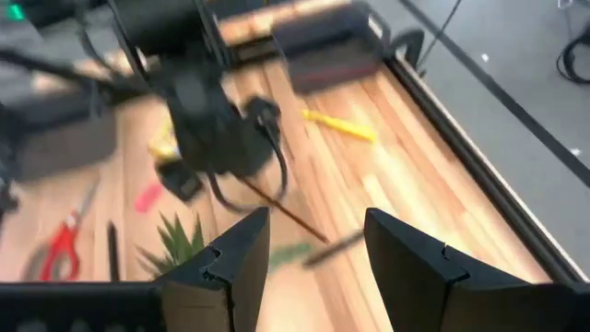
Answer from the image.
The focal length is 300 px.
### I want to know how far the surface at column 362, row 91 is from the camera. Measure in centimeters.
56.6 cm

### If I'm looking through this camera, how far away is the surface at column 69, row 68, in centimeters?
52.2 cm

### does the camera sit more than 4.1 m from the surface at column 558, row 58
No

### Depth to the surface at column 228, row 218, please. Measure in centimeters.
45.3 cm

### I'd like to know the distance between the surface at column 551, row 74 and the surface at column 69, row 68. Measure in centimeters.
224.9 cm

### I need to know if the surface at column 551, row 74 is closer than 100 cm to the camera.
No

